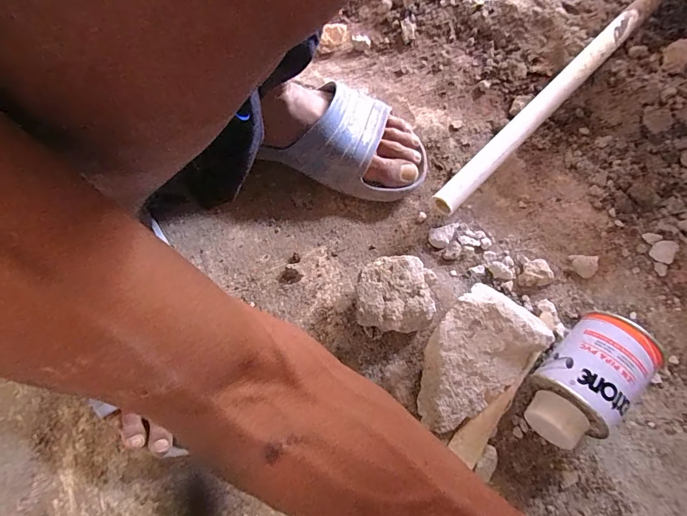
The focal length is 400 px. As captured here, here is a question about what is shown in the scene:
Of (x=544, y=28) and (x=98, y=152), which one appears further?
(x=544, y=28)

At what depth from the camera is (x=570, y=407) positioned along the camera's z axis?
1.009ft

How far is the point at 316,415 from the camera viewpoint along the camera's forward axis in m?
0.193

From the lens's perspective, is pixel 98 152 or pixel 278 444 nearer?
pixel 98 152

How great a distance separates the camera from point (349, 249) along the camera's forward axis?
16.89 inches

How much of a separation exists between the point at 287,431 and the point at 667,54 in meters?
0.623

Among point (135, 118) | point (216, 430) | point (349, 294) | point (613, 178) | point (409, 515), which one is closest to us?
point (135, 118)

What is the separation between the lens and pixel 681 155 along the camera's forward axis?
450 millimetres

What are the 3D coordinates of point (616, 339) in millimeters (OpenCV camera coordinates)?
(218, 65, 320)

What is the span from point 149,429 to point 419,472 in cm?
22.6

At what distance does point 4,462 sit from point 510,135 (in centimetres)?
55.8

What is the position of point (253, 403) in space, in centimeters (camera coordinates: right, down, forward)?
(-4.0, 6.5, 17.9)

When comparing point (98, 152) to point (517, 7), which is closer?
point (98, 152)

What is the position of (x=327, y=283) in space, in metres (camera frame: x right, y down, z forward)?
(-0.016, 0.026, 0.412)

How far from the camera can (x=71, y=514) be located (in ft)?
1.034

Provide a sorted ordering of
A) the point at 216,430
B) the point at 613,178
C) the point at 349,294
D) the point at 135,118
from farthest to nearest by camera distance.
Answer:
the point at 613,178 > the point at 349,294 > the point at 216,430 > the point at 135,118

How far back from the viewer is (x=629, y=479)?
32.6 cm

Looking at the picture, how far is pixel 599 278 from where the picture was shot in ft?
1.341

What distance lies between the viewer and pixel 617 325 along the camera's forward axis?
327 mm

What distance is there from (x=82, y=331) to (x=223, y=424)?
0.072m

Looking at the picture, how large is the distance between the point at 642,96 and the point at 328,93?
366 mm

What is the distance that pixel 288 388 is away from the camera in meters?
0.193

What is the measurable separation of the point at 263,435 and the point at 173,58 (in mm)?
150
